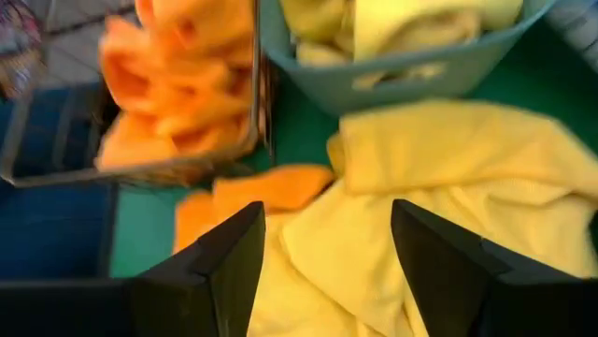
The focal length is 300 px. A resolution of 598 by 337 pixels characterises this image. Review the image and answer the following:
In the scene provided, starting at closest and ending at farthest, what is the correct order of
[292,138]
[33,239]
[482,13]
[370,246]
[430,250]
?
1. [430,250]
2. [482,13]
3. [370,246]
4. [292,138]
5. [33,239]

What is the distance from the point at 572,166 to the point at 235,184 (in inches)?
10.41

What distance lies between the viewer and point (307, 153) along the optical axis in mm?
306

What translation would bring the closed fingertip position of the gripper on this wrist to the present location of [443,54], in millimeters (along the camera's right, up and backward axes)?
(76, 86, -69)

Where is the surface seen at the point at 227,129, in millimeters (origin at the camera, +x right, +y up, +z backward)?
(-66, 36, -286)

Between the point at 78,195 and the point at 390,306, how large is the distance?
1.702ft

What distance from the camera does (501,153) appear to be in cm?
23.6

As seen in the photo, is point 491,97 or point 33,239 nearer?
point 491,97

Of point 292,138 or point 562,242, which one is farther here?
point 292,138

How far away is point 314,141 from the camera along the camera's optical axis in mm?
307

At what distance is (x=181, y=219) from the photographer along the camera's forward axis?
0.29 meters

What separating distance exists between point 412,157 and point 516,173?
7.9 centimetres

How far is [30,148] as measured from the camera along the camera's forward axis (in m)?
0.51

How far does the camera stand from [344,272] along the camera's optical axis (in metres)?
0.23

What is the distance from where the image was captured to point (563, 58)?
0.27 m

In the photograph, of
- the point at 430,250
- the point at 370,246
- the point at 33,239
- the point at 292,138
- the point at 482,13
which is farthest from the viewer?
the point at 33,239

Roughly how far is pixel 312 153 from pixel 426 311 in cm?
22.8

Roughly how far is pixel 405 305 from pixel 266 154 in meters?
0.19

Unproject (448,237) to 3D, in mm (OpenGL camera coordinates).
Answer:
(37, -17, -74)

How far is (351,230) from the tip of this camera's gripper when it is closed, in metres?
0.14

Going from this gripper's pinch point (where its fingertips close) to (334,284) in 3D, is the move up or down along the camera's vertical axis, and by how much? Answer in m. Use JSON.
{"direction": "down", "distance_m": 0.070}

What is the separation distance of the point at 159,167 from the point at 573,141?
310 millimetres

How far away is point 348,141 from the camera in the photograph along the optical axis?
24.9cm

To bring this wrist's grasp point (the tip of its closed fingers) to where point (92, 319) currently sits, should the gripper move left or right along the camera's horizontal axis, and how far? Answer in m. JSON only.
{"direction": "left", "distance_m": 0.034}

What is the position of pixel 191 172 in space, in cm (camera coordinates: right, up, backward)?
(-10.0, -0.4, -28.5)

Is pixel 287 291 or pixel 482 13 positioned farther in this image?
pixel 287 291

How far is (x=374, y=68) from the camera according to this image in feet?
0.62
